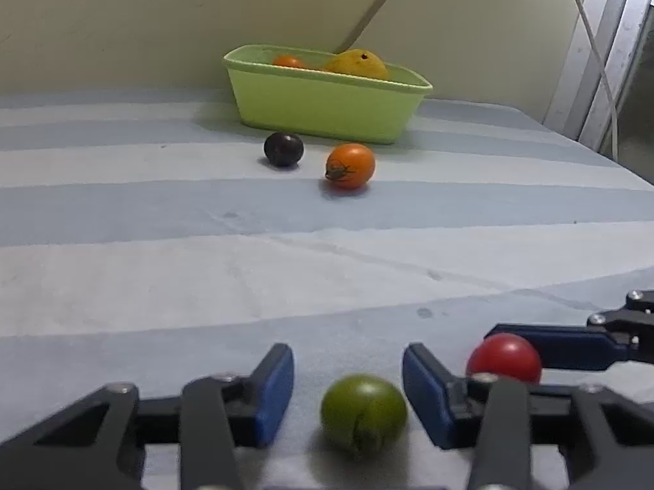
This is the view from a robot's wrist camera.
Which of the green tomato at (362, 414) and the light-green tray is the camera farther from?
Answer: light-green tray
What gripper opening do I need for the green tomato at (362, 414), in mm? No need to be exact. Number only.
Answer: 26
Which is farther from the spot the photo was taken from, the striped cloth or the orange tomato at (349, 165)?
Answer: orange tomato
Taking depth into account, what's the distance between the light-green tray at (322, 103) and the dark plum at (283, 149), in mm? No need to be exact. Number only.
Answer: 75
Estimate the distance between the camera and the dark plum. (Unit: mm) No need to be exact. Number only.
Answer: 307
